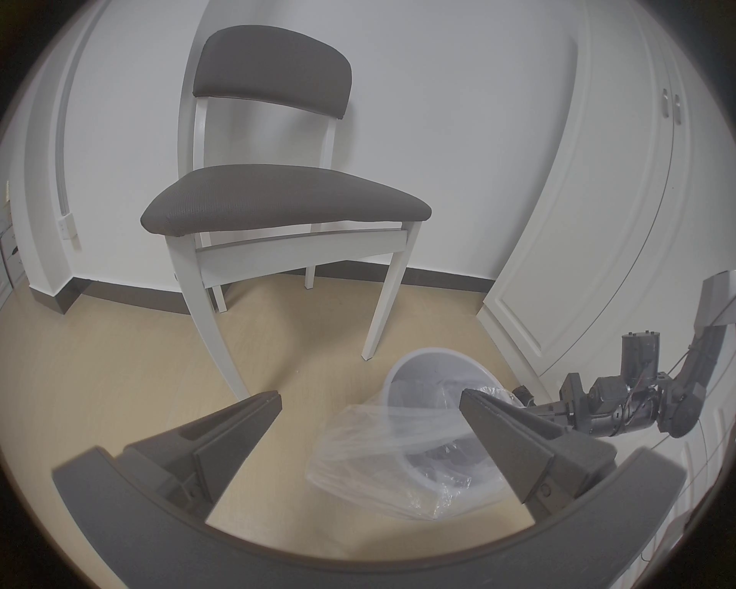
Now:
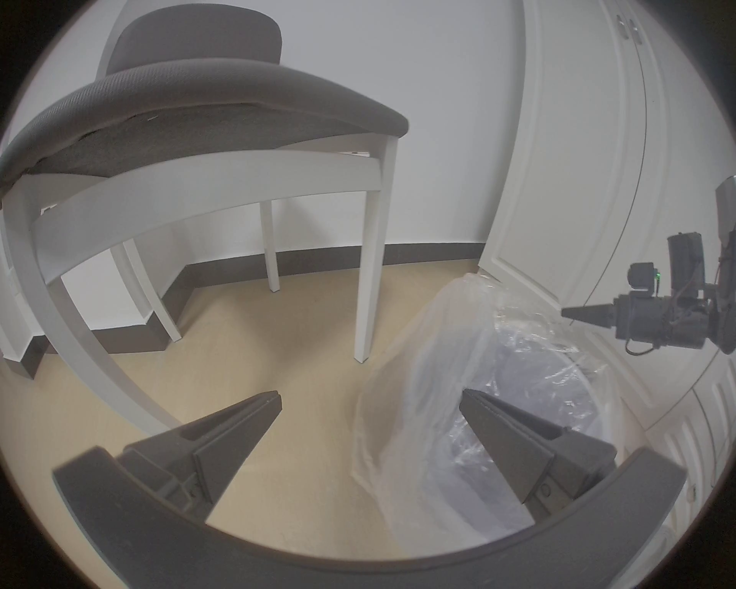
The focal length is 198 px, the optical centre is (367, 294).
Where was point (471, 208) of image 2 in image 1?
[490, 249]
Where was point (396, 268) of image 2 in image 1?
[412, 289]
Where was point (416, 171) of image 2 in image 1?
[446, 211]
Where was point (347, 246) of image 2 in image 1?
[375, 263]
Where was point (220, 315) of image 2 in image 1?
[261, 298]
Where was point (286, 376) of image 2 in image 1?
[307, 359]
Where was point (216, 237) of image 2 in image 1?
[268, 234]
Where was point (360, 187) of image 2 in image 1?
[390, 250]
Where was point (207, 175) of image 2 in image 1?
[310, 249]
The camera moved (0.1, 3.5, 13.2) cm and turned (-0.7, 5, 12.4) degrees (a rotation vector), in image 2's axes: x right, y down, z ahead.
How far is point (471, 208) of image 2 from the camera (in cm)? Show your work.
Match in image 1: (490, 249)
Lens distortion: too large to triangulate
Depth by eye ~ 80.0 cm
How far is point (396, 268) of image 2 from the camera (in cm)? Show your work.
Match in image 1: (412, 289)
Lens distortion: small
Corrected for the turn = (412, 289) rotated by (0.7, -5, -12.4) degrees = (392, 279)
Shift in y = 279 - 268 = 11 px
Pixels from centre = 279 - 294 = -15 px
Depth = (focal length * move down - pixels from centre * move ahead) / shift = (198 * 3.5 - (-15) * 13.2) / 11 = (693 - (-198)) / 11 = 891 / 11 = 81.0 cm
